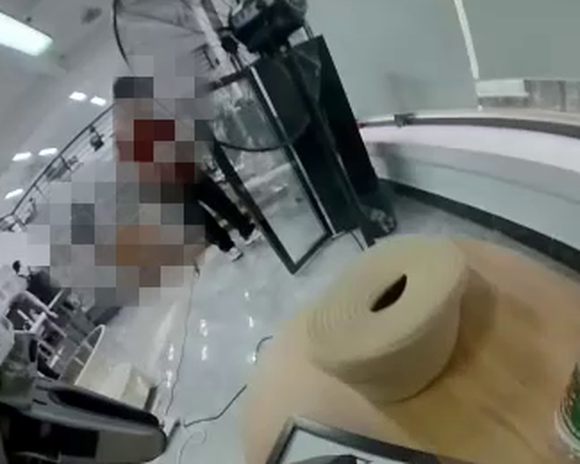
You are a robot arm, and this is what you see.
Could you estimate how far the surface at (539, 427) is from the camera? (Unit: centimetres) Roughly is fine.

13cm or so.

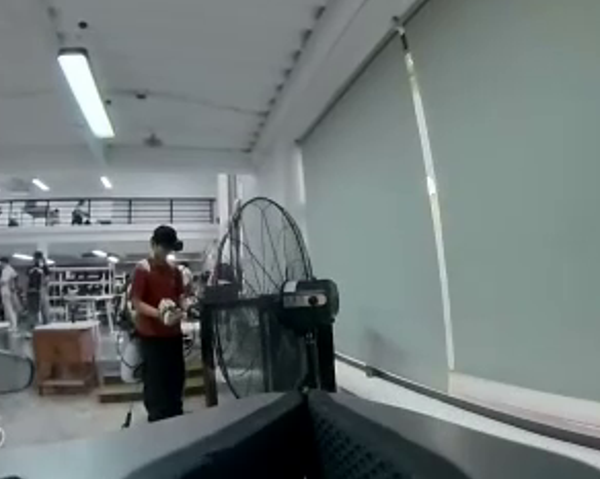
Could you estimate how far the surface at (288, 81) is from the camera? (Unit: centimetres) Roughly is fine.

292cm or so.

